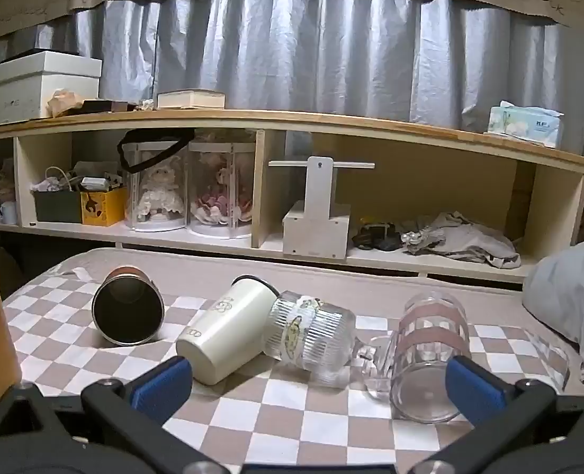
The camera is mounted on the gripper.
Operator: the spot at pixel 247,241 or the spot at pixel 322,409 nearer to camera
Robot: The spot at pixel 322,409
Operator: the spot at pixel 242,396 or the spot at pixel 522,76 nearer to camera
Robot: The spot at pixel 242,396
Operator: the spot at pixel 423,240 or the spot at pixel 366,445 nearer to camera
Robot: The spot at pixel 366,445
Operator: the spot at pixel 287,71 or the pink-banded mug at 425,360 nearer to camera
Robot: The pink-banded mug at 425,360
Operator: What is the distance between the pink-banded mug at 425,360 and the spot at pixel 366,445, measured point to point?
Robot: 89 millimeters
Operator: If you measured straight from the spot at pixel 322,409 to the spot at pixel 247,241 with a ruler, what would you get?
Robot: 579 millimeters
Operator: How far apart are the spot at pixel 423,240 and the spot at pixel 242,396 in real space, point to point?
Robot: 618 millimeters
